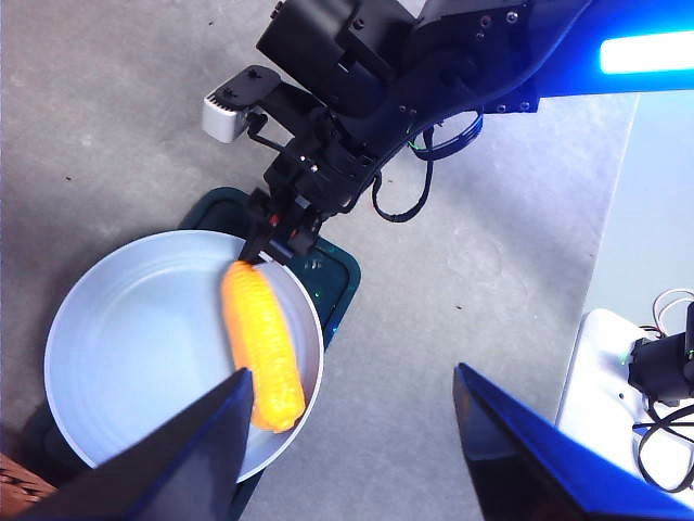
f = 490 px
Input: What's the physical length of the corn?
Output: Probably 144 mm.
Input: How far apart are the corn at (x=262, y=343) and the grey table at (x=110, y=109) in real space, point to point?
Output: Around 279 mm, point to point.
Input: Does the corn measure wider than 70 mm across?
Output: No.
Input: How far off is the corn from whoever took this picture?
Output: I'd estimate 381 mm.
